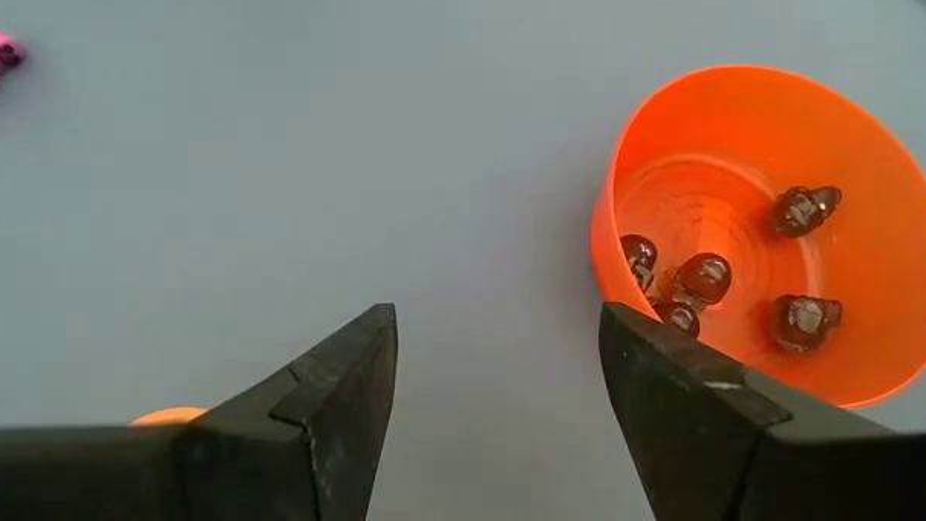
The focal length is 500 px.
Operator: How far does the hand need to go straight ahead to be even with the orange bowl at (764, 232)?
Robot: 9.7 cm
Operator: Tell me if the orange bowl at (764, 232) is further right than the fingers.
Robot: yes
